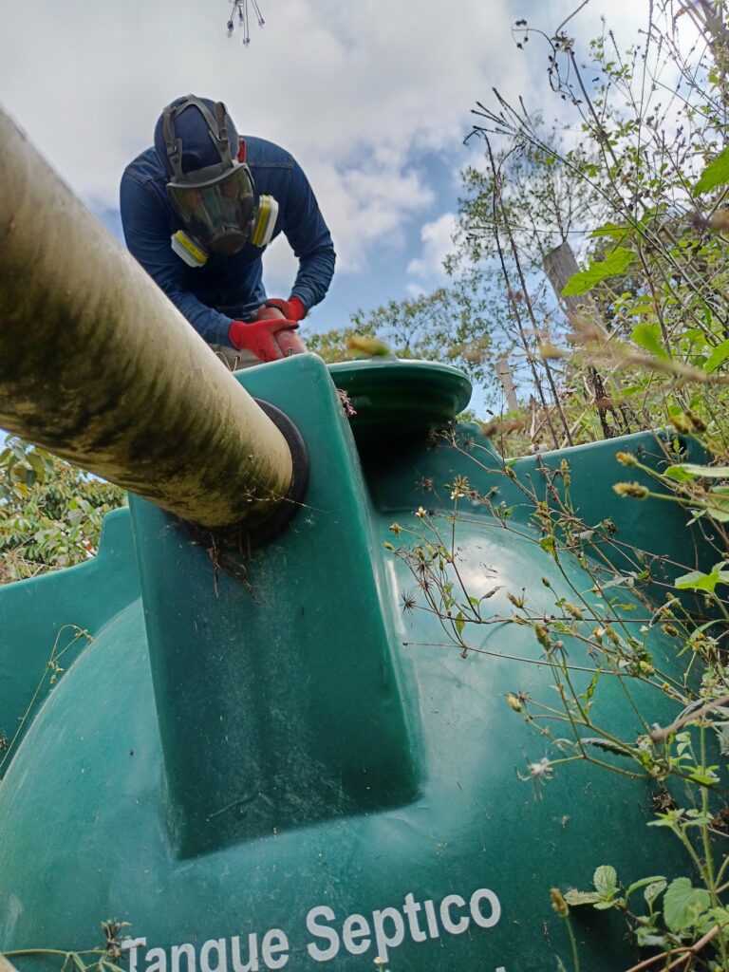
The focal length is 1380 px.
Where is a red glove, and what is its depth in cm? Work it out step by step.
Position in the image: (268, 336)
Edges: (229, 330), (302, 341)
Apparent size = √((302 - 229)² + (341 - 330)²) = 74 px
Physical size ≈ 14.7 cm
Depth = focal length · physical size / apparent size = 1380 · 14.7 / 74 = 274.1 cm
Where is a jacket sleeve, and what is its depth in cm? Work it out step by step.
Position in the image: (162, 257)
Edges: (121, 177), (214, 343)
Apparent size = √((214 - 121)² + (343 - 177)²) = 190 px
Physical size ≈ 40.1 cm
Depth = focal length · physical size / apparent size = 1380 · 40.1 / 190 = 291.3 cm
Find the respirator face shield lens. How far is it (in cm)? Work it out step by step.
Position in the image: (216, 209)
Edges: (167, 186), (250, 224)
Apparent size = √((250 - 167)² + (224 - 186)²) = 91 px
Physical size ≈ 18.6 cm
Depth = focal length · physical size / apparent size = 1380 · 18.6 / 91 = 282.1 cm
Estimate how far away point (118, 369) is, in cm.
126.2
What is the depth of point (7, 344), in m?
1.21
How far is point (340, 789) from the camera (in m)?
1.59
